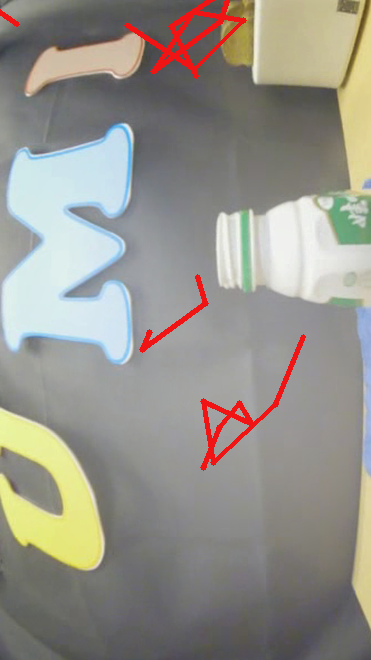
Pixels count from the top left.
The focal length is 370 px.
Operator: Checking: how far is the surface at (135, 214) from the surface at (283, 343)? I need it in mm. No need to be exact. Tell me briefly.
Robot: About 312 mm apart.
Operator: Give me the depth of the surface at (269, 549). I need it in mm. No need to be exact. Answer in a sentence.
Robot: The camera is 518 mm from the surface at (269, 549).
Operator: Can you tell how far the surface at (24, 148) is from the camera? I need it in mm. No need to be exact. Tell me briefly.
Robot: Around 582 mm.
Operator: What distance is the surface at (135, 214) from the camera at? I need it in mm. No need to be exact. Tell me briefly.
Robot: Somewhere near 524 mm.
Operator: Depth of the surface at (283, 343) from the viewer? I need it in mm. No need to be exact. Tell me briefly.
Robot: About 495 mm from the camera.
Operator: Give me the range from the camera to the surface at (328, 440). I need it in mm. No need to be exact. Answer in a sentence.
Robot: Its depth is about 494 mm.
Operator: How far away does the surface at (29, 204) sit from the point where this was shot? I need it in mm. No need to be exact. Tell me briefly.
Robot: Roughly 565 mm.
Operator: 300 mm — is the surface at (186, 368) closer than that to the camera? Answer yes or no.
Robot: No
